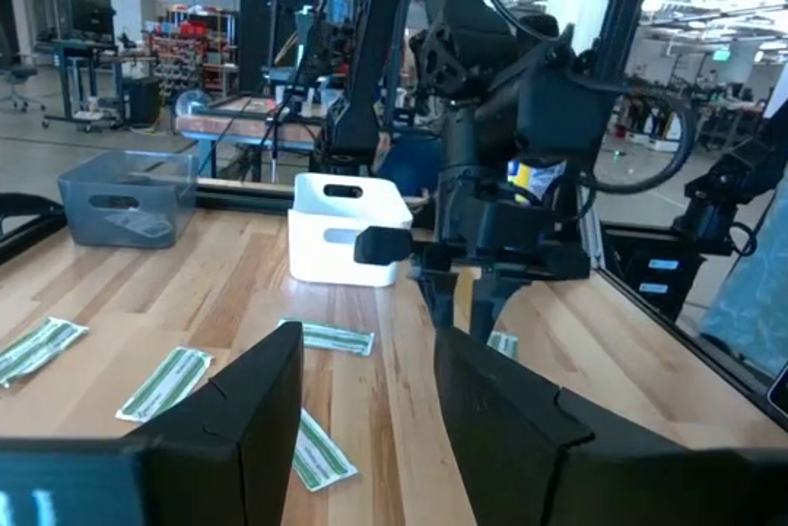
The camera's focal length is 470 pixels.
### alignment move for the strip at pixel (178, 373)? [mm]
Left 135 mm; down 150 mm.

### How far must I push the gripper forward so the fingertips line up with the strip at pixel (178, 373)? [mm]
225 mm.

